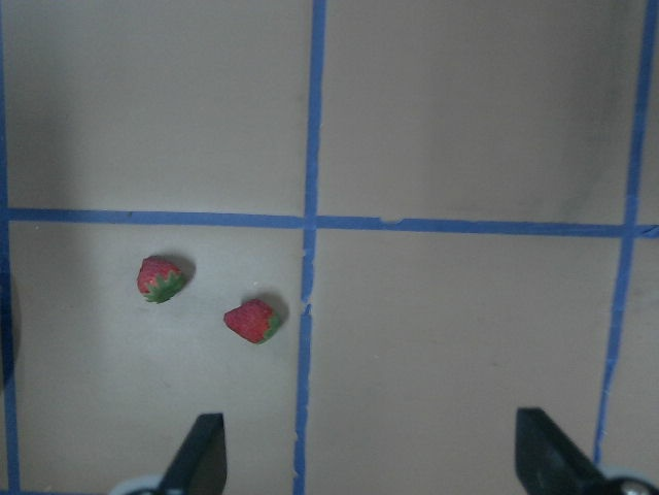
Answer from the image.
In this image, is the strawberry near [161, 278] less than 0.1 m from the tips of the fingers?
Nope
